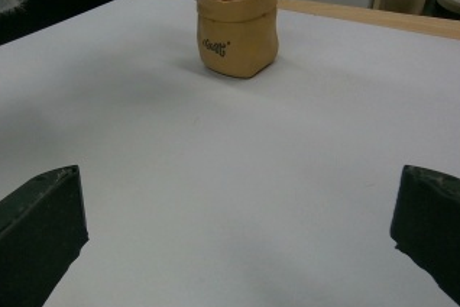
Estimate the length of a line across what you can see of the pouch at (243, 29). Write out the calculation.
True size ≈ 7.4 cm
Endpoints: (199, 31), (275, 28)
Size in pixels = √((275 − 199)² + (31 − 28)²) = 76 px
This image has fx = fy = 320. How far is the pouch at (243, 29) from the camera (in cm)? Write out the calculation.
Depth = focal length × true size / size in pixels = 320 × 7.4 / 76 = 31.2 cm
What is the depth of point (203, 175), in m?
0.23
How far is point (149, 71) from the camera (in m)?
0.37
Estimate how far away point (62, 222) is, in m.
0.08
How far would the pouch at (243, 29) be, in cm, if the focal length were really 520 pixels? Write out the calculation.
Depth = focal length × true size / size in pixels = 520 × 7.4 / 76 = 50.6 cm
